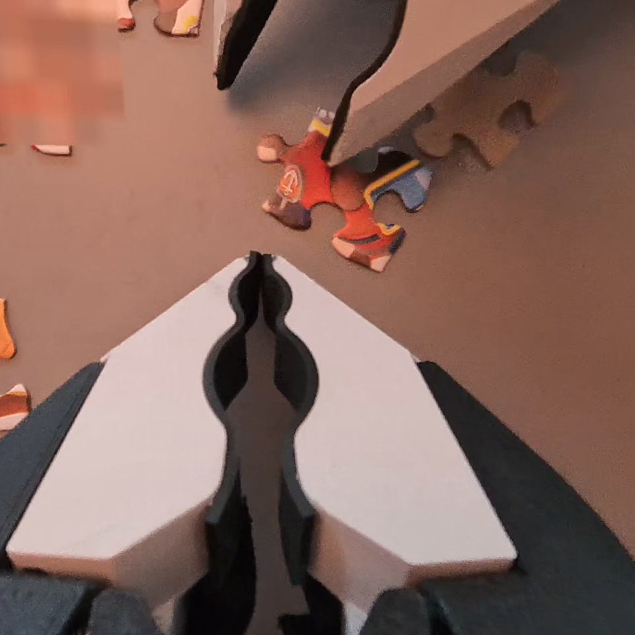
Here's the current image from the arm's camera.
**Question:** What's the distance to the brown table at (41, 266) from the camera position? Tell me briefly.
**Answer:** Relative to the camera, the brown table at (41, 266) sits at a depth of 5.8 inches.

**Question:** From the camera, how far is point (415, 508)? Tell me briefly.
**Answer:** The estimated depth of point (415, 508) from the camera is 2.8 inches.

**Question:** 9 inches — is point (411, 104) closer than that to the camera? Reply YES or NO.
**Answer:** YES

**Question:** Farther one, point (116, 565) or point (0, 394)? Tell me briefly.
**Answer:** Of the two, point (116, 565) and point (0, 394), the farther is point (0, 394).

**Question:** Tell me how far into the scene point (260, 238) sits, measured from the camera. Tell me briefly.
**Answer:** The distance between the lens and point (260, 238) is 6.1 inches.

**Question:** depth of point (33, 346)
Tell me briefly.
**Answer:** Seen from the camera, point (33, 346) lies at a depth of 5.8 inches.

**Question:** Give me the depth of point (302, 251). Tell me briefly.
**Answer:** Relative to the camera, point (302, 251) sits at a depth of 6.1 inches.

